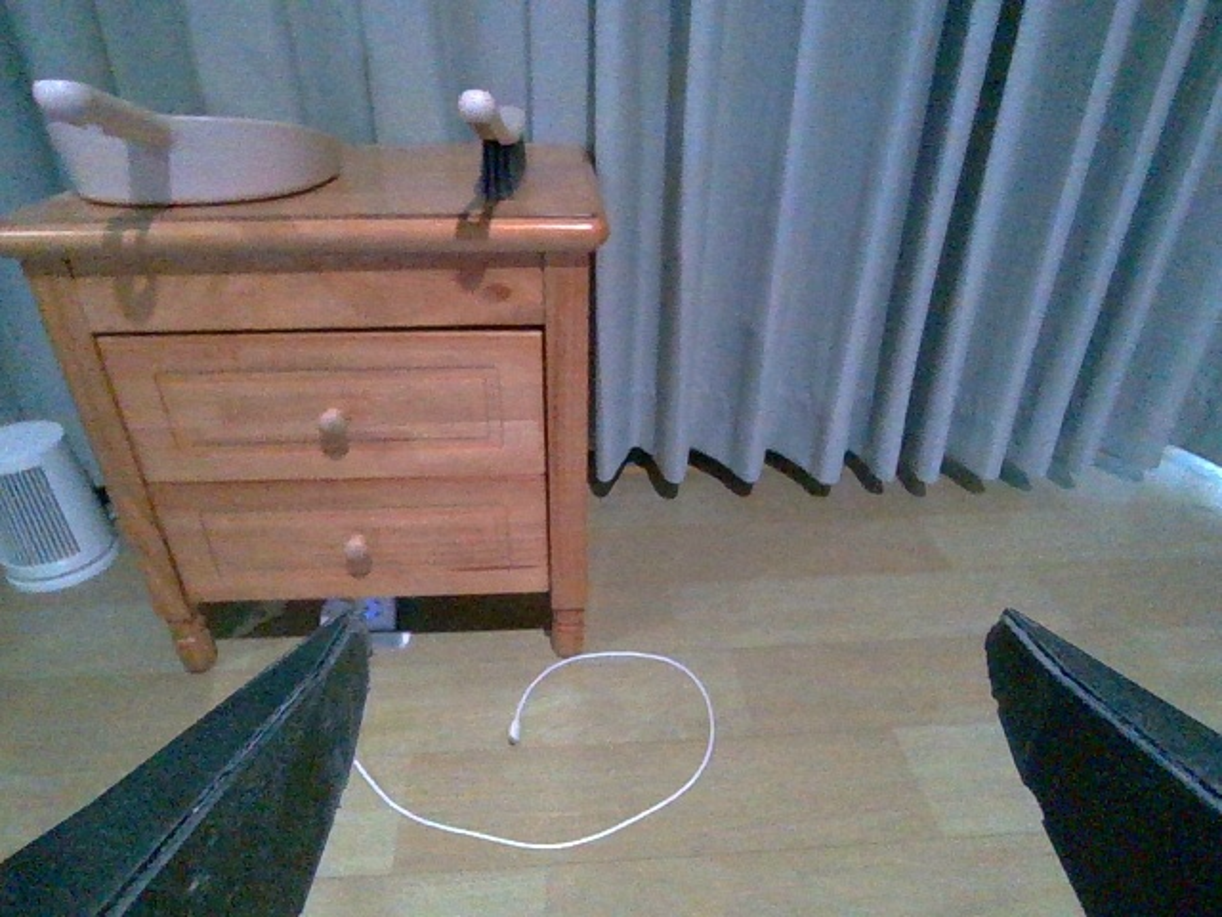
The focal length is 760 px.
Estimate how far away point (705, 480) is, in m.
1.230
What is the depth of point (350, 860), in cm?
67.1
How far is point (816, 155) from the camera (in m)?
0.911
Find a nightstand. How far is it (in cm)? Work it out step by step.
Location: (325, 421)
Endpoints: (82, 416), (587, 395)
Apparent span = sqrt((587 - 82)^2 + (416 - 395)^2) = 505 px
True span: about 44.9 cm
Distance = focal length * true span / apparent span = 760 * 44.9 / 505 = 67.6 cm
